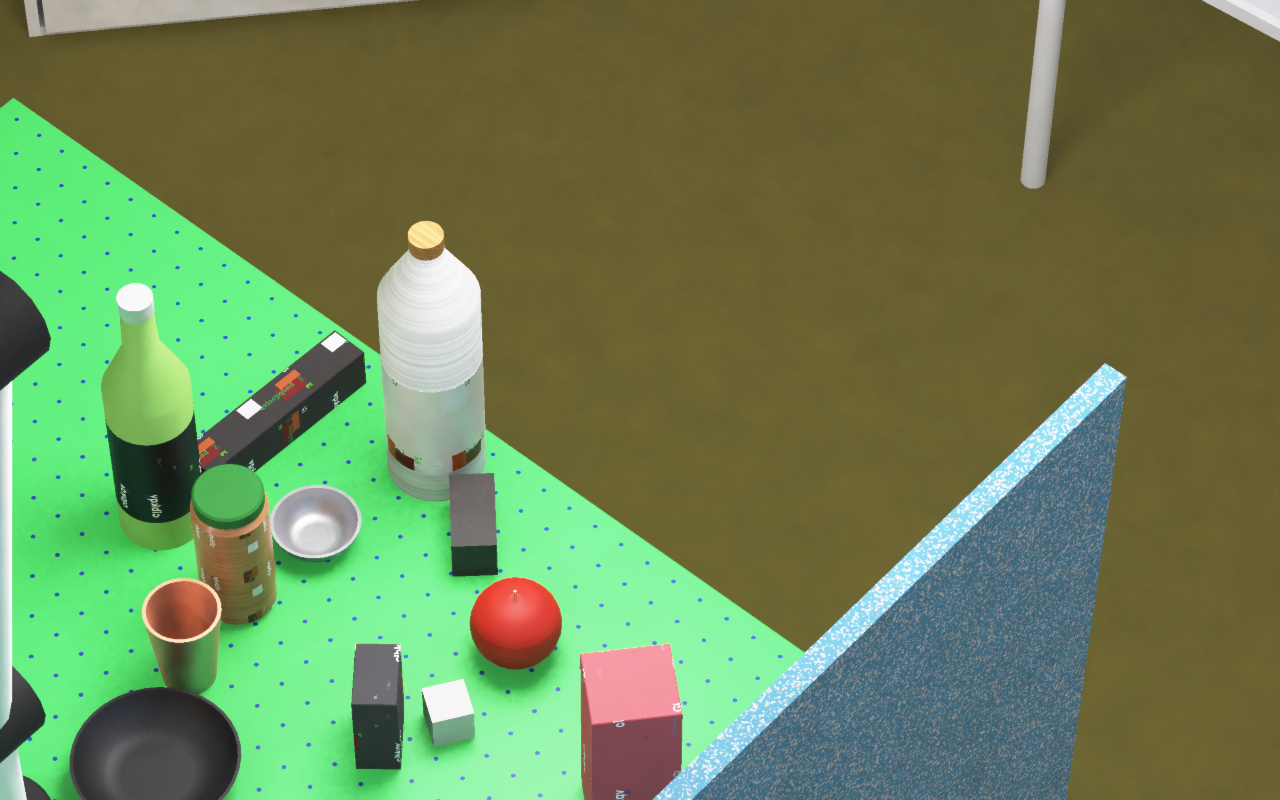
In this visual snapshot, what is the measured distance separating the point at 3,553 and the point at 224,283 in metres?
0.80

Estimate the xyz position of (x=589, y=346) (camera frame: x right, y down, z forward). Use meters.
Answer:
(-0.056, -0.059, 5.041)

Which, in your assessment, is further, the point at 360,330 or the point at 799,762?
the point at 360,330

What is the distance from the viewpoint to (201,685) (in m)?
3.88

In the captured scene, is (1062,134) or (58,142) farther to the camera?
(1062,134)

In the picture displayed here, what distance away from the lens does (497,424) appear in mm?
4973

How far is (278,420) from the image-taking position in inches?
158.06

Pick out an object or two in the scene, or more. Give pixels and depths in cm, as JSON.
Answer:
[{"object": "box", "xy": [629, 723], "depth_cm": 365.0}, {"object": "bottle", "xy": [150, 429], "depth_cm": 384.8}]

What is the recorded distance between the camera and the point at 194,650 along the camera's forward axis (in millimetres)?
3823

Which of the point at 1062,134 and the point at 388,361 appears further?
the point at 1062,134

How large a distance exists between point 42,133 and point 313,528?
1.772 ft

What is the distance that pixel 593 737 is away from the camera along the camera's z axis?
3.66 m

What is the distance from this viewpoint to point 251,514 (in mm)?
3820

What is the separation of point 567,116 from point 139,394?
150.2 cm

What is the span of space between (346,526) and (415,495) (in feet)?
0.23

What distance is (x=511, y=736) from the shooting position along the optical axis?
3862mm

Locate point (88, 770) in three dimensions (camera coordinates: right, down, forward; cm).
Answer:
(-46.2, 31.0, 382.1)

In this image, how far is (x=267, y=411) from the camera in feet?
13.19
